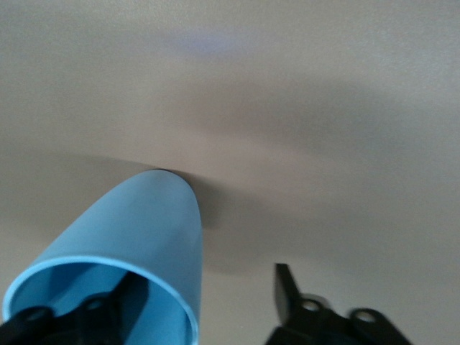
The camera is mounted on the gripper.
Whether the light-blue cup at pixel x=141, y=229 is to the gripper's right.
No.
